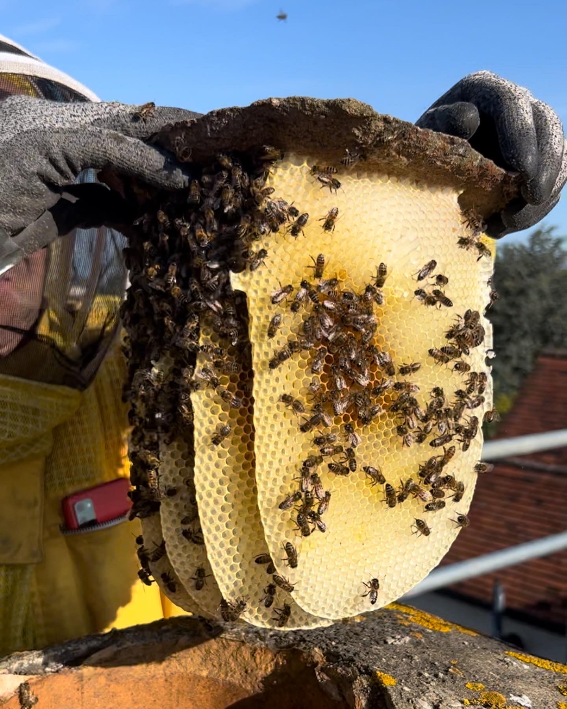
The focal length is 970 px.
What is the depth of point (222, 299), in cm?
72.6
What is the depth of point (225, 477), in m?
0.738
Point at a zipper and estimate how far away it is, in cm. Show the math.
Pixel: (94, 526)
Edges: (61, 532), (127, 519)
Apparent span = √((127 - 61)² + (532 - 519)²) = 67 px
Actual span ≈ 6.4 cm
Depth = focal length × actual span / apparent span = 970 × 6.4 / 67 = 92.7 cm
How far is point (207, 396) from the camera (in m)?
0.731
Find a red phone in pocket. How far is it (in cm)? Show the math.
Pixel: (97, 505)
Edges: (64, 518), (127, 492)
Apparent span = √((127 - 64)² + (518 - 492)²) = 68 px
Actual span ≈ 6.5 cm
Depth = focal length × actual span / apparent span = 970 × 6.5 / 68 = 92.7 cm
